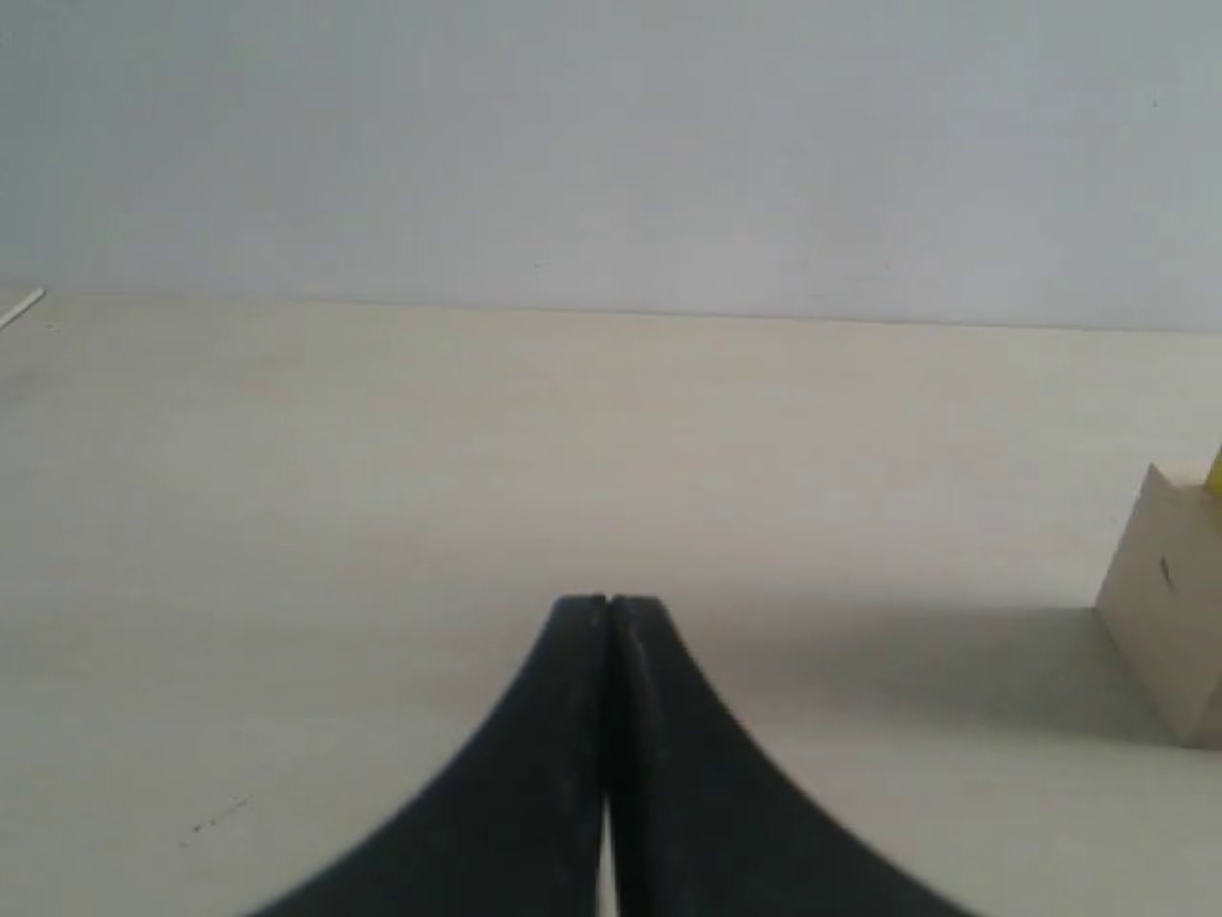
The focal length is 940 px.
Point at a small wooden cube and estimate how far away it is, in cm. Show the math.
Location: (1159, 597)
Edge pixels: (1158, 470), (1158, 705)
Span in pixels = 705 - 470 = 235 px
Actual span ≈ 9.3 cm
Distance from the camera = focal length · actual span / span in pixels = 940 · 9.3 / 235 = 37.2 cm
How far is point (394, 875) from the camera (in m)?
0.061
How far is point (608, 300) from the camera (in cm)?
68.7
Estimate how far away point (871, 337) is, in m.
0.676
